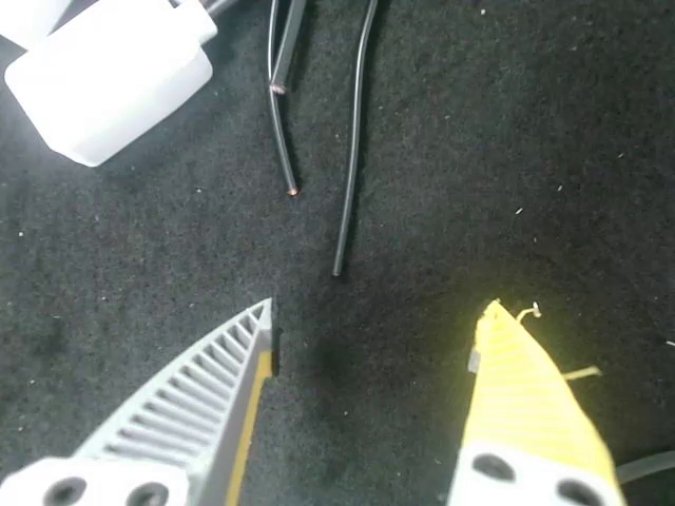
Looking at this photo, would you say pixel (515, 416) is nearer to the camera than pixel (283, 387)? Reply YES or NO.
YES
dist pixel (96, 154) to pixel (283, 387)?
~8.7 centimetres
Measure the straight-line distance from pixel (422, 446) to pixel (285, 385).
~4.3 centimetres
